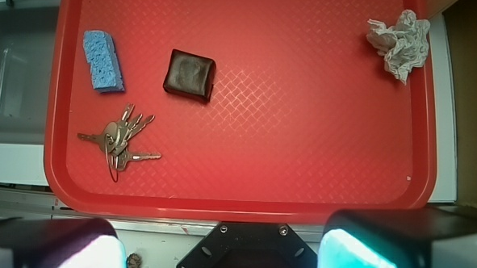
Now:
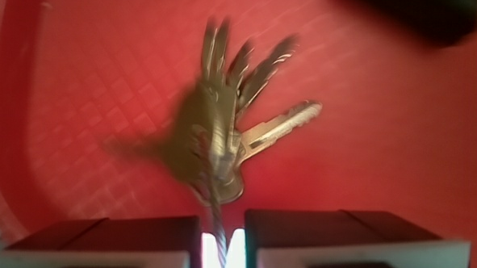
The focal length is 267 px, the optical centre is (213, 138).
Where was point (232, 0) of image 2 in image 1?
[134, 102]
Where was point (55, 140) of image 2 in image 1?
[76, 161]
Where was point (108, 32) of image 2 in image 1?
[93, 118]
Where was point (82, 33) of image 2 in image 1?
[83, 120]
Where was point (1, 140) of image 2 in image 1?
[56, 163]
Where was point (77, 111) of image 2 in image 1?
[84, 149]
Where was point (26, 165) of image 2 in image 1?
[65, 172]
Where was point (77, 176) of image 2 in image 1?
[86, 173]
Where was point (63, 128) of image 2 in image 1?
[79, 156]
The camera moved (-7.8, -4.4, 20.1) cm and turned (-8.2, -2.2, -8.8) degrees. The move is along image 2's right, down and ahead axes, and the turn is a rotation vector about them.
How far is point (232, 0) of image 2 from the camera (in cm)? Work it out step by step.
In image 1: (134, 102)
Lens distortion: small
Without the rotation = (134, 102) rotated by (8.2, 2.2, 8.8) degrees = (152, 51)
Shift in x = 152 − 232 = -80 px
Pixels from centre = 152 − 213 = -61 px
Depth = (focal length × move right − pixels from centre × move ahead) ÷ shift = (267 × (-7.8) − (-61) × 20.1) ÷ (-80) = (-2082.6 − (-1226.1)) ÷ (-80) = -856.5 ÷ (-80) = 10.7 cm
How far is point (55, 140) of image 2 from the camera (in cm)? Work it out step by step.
In image 1: (76, 161)
Lens distortion: small
Without the rotation = (76, 161) rotated by (8.2, 2.2, 8.8) degrees = (89, 103)
Shift in y = 103 − 140 = -37 px
Pixels from centre = 103 − 138 = -35 px
Depth = (focal length × move down − pixels from centre × move ahead) ÷ shift = (267 × (-4.4) − (-35) × 20.1) ÷ (-37) = (-1174.8 − (-703.5)) ÷ (-37) = -471.3 ÷ (-37) = 12.7 cm
